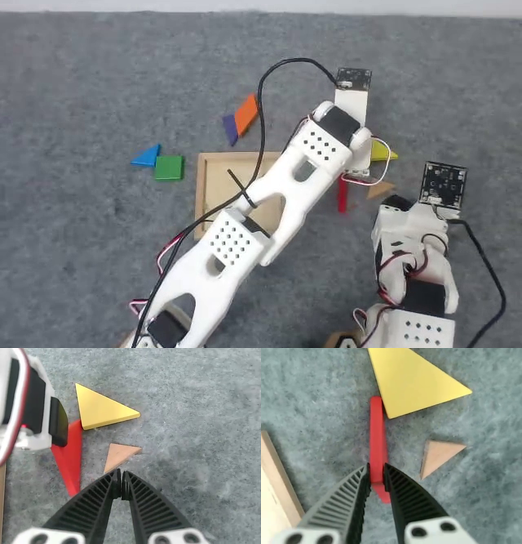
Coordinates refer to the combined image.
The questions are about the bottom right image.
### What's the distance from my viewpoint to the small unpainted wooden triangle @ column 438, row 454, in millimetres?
148 millimetres

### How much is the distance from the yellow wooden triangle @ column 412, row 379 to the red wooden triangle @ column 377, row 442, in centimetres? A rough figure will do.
5 centimetres

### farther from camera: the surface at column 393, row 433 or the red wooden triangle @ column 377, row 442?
The surface at column 393, row 433

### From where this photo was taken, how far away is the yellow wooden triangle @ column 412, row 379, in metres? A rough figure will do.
0.12 metres

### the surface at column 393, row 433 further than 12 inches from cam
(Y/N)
N

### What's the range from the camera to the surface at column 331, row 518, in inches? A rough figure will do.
3 inches

